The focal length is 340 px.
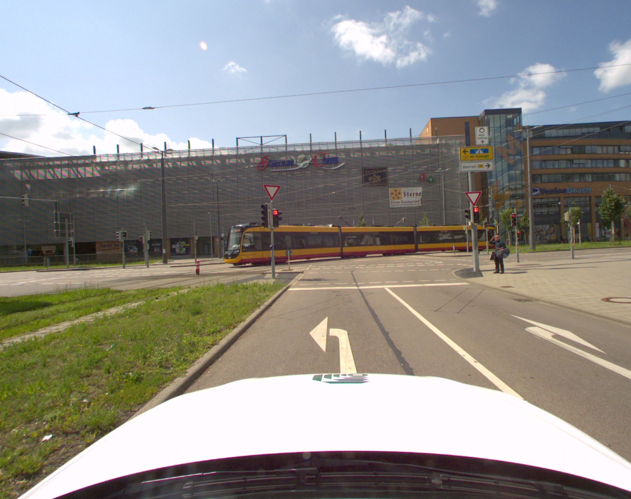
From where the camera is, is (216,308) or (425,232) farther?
(425,232)

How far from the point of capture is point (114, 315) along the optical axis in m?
7.80

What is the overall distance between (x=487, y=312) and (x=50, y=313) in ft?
33.5

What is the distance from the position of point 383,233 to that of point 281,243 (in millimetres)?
14364

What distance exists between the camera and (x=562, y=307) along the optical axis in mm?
7457

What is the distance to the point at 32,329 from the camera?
6.80m

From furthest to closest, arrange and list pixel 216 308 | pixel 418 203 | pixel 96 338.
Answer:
1. pixel 418 203
2. pixel 216 308
3. pixel 96 338

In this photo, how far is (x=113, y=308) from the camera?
367 inches

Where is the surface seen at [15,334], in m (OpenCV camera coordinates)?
(-5.42, 1.51, 6.53)

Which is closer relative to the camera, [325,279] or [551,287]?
[551,287]

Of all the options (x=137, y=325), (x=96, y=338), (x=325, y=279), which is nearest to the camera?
(x=96, y=338)

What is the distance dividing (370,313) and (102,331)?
5263 mm

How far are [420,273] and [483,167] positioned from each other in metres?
6.07

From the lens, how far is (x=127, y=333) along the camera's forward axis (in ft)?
19.7

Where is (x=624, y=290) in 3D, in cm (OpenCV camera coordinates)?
(816, 107, 842)

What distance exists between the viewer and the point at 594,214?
73.0 meters

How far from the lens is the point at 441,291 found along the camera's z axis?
34.5ft

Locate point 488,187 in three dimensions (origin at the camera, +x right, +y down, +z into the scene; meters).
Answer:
(37.82, -13.23, 71.02)

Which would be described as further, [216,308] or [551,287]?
[551,287]

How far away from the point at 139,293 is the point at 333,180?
63.4 meters

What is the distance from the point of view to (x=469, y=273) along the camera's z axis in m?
15.6

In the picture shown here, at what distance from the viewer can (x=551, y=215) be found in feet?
240

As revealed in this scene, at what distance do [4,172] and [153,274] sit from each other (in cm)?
8424
